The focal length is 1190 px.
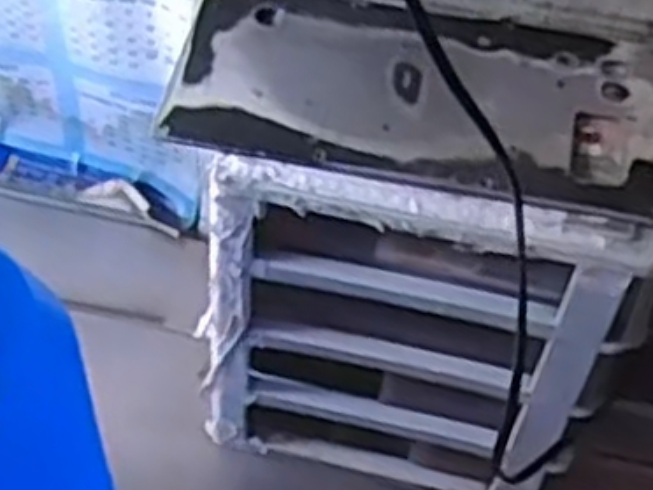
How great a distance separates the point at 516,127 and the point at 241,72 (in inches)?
5.52

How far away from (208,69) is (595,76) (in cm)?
19.7

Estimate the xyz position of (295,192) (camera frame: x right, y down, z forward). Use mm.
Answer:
(-14, -24, 555)

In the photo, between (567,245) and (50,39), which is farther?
(50,39)

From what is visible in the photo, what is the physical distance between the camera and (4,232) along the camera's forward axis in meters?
0.871

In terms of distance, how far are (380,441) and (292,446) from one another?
5.7 cm

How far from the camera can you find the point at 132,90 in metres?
0.803

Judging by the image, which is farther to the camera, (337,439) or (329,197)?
(337,439)

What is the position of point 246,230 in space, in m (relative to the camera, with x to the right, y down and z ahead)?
(-0.039, -0.007, 0.581)

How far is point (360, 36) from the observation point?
2.042ft

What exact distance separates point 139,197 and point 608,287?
41.5 centimetres

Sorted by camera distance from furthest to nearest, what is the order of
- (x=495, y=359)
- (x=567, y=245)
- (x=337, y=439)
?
(x=337, y=439), (x=495, y=359), (x=567, y=245)

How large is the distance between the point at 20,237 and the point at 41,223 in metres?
0.018

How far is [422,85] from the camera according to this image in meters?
0.604

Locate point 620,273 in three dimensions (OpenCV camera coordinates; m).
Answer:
(0.133, 0.013, 0.546)

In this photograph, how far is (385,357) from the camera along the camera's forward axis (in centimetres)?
64.4

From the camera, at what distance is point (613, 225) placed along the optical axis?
550mm

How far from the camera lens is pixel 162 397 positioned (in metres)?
0.776

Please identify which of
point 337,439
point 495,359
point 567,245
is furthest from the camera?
point 337,439

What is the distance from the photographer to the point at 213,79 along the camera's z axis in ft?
1.981

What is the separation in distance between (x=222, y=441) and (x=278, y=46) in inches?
10.45

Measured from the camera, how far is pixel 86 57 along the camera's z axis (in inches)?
31.13

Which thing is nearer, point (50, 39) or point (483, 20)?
point (483, 20)
